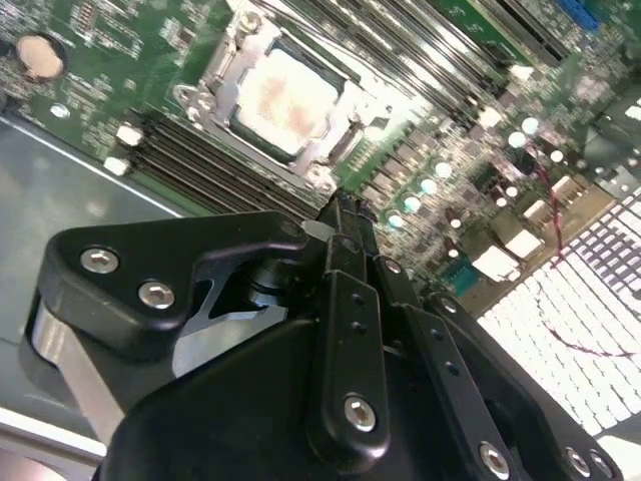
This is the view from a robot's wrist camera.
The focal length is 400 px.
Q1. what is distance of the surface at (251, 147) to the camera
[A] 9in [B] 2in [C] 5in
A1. A

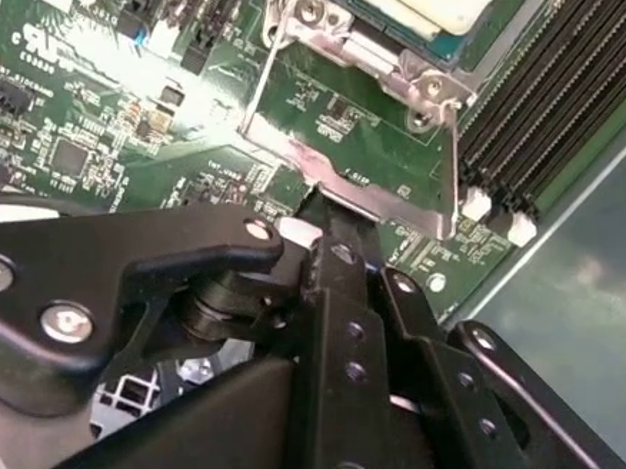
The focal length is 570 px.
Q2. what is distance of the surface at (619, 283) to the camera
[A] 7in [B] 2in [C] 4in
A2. A

